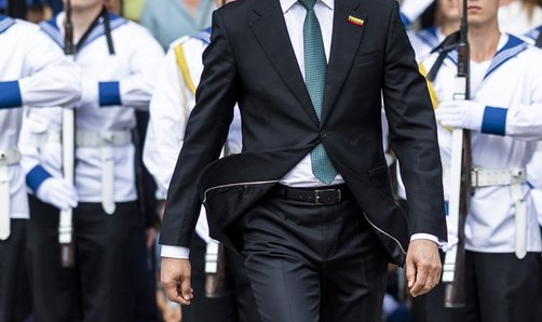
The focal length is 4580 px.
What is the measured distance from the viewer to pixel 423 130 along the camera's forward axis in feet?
46.8

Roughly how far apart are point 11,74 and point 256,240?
4.78 meters

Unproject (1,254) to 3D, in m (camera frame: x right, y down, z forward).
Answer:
(-1.10, 0.38, 18.75)

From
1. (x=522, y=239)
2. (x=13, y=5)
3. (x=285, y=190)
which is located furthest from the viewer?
(x=13, y=5)

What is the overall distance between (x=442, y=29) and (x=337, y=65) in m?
7.40

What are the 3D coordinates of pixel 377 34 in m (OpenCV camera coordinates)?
(0.33, -0.39, 14.27)

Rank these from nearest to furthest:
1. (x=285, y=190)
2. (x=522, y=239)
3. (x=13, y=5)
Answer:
(x=285, y=190) → (x=522, y=239) → (x=13, y=5)

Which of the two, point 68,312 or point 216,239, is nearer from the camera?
point 216,239

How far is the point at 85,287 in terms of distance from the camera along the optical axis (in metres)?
20.7

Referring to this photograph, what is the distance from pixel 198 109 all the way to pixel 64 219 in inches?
234

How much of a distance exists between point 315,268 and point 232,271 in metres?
5.00

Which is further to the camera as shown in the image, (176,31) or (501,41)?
(176,31)

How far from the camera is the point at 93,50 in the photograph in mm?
20802

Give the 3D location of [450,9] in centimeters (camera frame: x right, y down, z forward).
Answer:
(78, -66, 1999)

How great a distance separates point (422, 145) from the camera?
1425 cm

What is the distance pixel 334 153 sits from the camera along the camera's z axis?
14.1 meters

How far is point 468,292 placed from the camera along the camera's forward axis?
18.6 meters

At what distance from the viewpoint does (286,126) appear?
14.2 meters

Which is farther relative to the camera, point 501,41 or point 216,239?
point 501,41

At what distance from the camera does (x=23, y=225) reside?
19023 mm

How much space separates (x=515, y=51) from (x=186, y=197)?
4.33 m

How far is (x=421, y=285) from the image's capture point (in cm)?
1382

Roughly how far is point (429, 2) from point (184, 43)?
9.17ft
